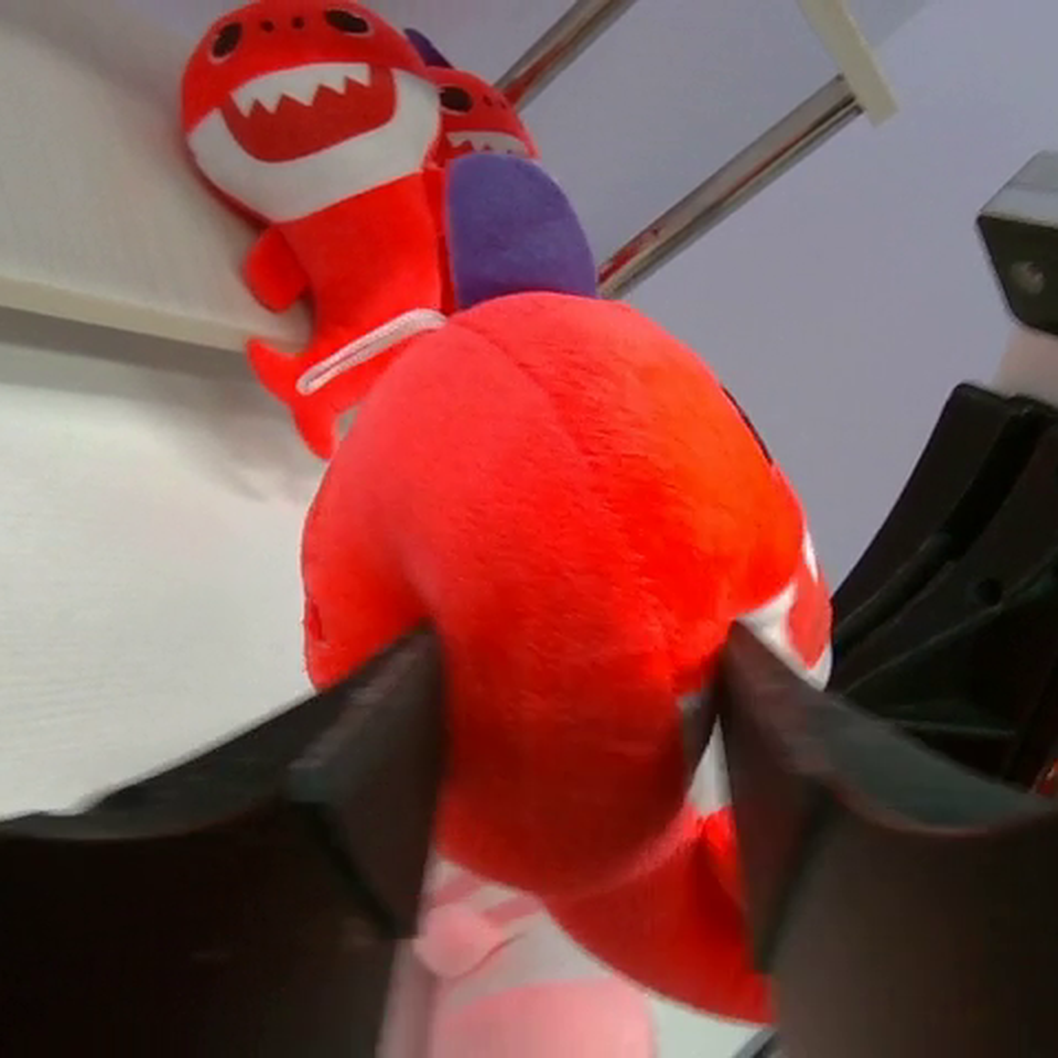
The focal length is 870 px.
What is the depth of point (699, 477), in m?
0.129
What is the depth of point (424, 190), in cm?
42.0
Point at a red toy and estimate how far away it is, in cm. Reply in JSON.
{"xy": [552, 490], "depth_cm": 12.5}
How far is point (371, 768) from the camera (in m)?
0.095
